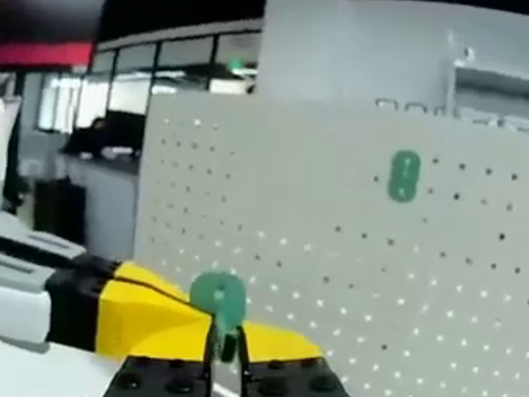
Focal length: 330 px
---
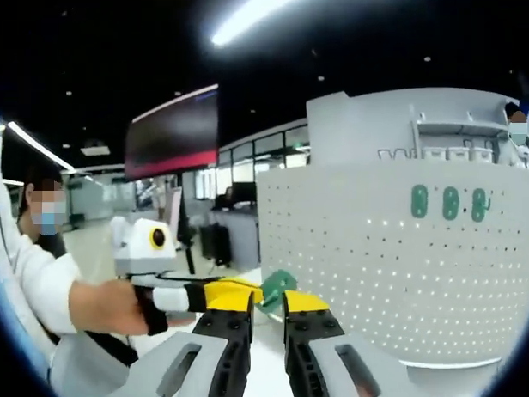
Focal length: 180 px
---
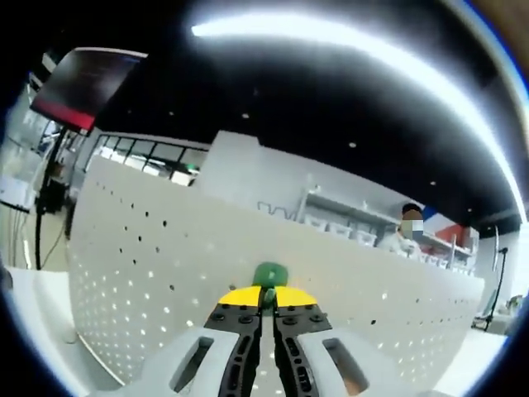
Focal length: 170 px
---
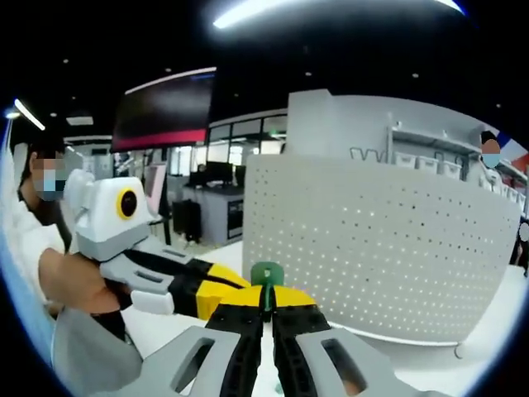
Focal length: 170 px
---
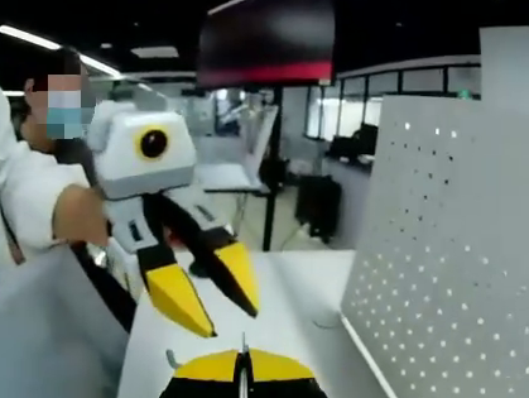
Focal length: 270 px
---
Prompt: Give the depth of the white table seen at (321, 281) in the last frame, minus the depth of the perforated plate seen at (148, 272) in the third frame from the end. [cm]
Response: 42 centimeters

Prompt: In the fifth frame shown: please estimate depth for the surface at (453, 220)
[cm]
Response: approx. 23 centimeters

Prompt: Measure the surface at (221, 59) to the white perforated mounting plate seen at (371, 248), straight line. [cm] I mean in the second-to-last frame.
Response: approx. 295 centimeters

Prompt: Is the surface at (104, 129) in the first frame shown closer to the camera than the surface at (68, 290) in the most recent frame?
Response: no

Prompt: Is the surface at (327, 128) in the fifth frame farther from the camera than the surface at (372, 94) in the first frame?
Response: yes

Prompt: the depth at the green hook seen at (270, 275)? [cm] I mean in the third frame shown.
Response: approx. 12 centimeters

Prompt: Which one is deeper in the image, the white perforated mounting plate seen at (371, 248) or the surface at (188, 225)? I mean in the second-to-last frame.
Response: the surface at (188, 225)

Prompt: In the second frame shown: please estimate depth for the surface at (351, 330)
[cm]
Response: approx. 25 centimeters

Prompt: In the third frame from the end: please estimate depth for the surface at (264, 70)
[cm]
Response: approx. 159 centimeters

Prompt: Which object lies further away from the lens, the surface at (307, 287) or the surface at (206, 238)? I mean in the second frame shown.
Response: the surface at (206, 238)

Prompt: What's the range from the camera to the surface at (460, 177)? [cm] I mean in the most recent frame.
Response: approx. 22 centimeters

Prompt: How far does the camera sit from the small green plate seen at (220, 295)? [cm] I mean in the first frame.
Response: approx. 13 centimeters

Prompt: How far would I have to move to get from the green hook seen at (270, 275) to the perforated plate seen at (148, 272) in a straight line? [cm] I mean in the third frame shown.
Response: approx. 11 centimeters

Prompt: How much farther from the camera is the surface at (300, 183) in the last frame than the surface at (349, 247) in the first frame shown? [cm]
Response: 259 centimeters

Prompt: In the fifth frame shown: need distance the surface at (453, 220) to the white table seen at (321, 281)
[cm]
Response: approx. 36 centimeters

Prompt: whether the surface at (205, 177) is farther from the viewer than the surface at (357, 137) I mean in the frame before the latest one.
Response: yes

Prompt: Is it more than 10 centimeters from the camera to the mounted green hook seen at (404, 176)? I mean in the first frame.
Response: yes

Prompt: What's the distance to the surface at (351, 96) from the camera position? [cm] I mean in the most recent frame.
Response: approx. 489 centimeters

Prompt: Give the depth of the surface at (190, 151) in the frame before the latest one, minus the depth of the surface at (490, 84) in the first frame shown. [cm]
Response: 298 centimeters

